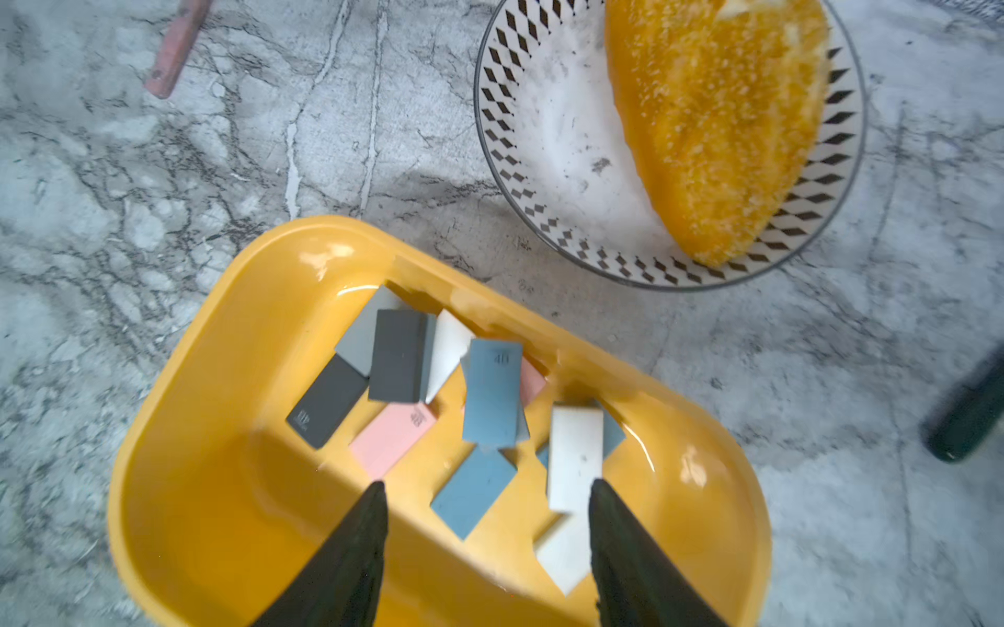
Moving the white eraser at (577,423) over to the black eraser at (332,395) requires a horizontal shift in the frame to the left.
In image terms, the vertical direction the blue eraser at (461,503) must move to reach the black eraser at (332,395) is up.
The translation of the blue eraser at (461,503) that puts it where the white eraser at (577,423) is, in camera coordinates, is 6 centimeters to the right, 4 centimeters up and 1 centimeter back.
